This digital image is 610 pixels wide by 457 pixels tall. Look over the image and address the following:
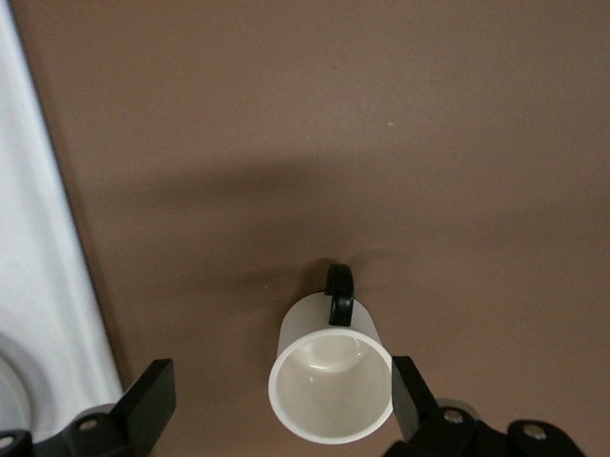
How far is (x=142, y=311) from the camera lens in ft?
1.149

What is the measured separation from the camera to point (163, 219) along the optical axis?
0.330 metres

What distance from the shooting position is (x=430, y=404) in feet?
0.374

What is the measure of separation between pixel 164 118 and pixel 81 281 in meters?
0.171

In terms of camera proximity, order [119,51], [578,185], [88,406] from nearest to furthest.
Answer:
[119,51], [578,185], [88,406]

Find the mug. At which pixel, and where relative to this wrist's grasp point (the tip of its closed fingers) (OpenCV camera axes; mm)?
[330, 381], offset (33, 87, 192)

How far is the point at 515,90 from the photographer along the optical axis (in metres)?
0.306

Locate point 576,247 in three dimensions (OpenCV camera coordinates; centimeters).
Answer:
(24.8, 1.6, 33.7)

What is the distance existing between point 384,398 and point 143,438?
0.210 metres

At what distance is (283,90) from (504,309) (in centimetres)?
28.8

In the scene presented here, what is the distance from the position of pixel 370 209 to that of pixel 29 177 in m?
0.302

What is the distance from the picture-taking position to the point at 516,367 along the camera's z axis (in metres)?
0.365

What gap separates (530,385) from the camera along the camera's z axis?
36.9 cm

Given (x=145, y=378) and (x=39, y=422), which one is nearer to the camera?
(x=145, y=378)

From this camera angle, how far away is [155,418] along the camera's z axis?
0.426 ft

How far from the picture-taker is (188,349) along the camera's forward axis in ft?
1.180

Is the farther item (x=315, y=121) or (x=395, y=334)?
(x=395, y=334)

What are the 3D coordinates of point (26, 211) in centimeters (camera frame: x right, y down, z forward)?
(-25.2, -1.6, 32.7)
